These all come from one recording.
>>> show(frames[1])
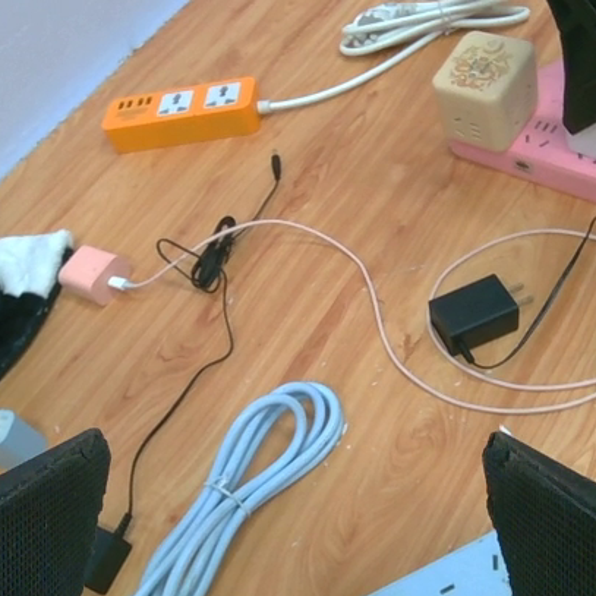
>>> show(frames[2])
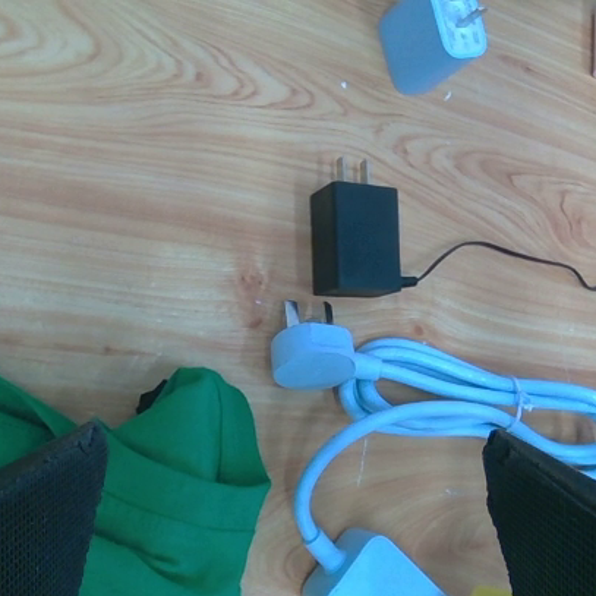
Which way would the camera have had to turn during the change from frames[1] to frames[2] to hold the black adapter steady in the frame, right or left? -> left
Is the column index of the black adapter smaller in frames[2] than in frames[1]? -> yes
